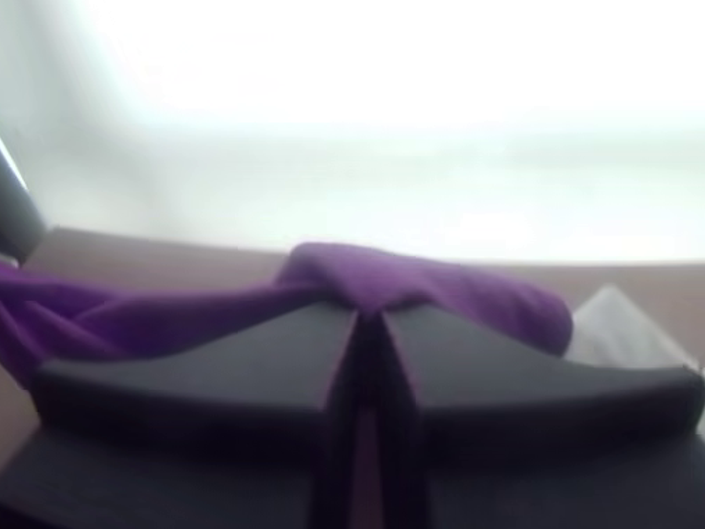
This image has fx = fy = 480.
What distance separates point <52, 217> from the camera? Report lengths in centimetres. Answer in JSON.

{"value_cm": 118.0}

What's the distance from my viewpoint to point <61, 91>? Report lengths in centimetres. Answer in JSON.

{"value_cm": 76.7}

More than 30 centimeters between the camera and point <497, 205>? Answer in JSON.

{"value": true}

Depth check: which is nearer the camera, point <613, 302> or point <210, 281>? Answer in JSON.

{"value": "point <613, 302>"}

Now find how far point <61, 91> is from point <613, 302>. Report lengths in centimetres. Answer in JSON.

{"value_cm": 97.0}

